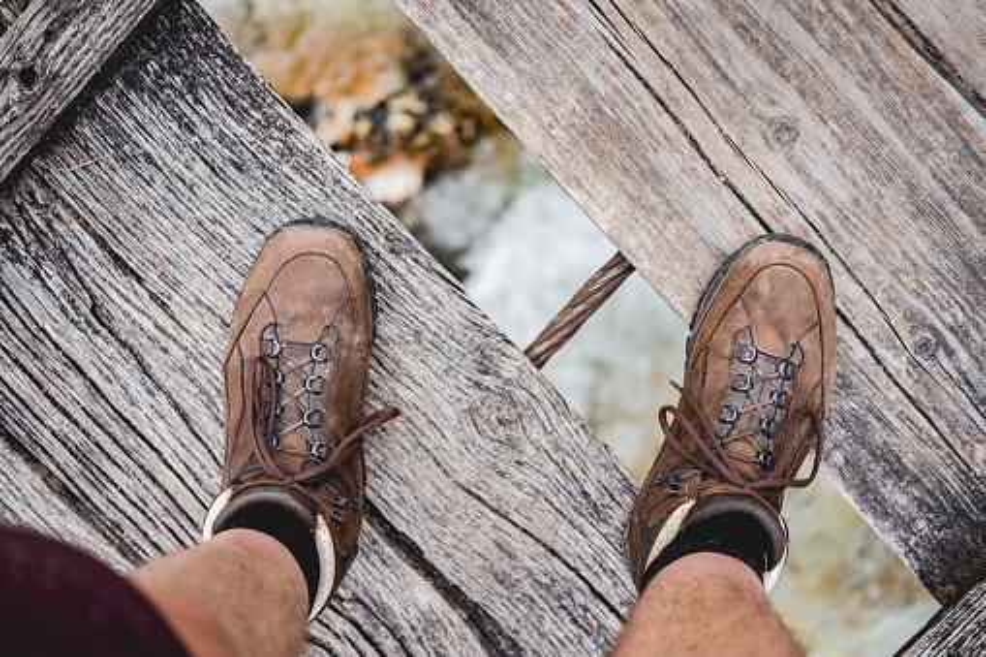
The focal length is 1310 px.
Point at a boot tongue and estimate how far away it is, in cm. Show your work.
Location: (754, 407)
Edges: (744, 477), (748, 330)
Apparent span = sqrt((748 - 744)^2 + (477 - 330)^2) = 147 px
Actual span: about 11.2 cm
Depth = focal length * actual span / apparent span = 1310 * 11.2 / 147 = 99.8 cm
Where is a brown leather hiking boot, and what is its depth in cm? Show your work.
Location: (301, 390)
Edges: (305, 223), (312, 615)
Apparent span = sqrt((312 - 305)^2 + (615 - 223)^2) = 392 px
Actual span: about 29.8 cm
Depth = focal length * actual span / apparent span = 1310 * 29.8 / 392 = 99.6 cm
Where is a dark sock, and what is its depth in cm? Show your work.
Location: (717, 541)
Edges: (647, 566), (768, 535)
Apparent span = sqrt((768 - 647)^2 + (566 - 535)^2) = 125 px
Actual span: about 8.9 cm
Depth = focal length * actual span / apparent span = 1310 * 8.9 / 125 = 93.3 cm
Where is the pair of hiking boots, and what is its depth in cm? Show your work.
Location: (686, 481)
Edges: (227, 406), (820, 406)
Apparent span = 820 - 227 = 593 px
Actual span: about 44.9 cm
Depth = focal length * actual span / apparent span = 1310 * 44.9 / 593 = 99.2 cm
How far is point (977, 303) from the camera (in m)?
0.988
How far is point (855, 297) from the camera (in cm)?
99.2
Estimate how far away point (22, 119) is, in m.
0.969
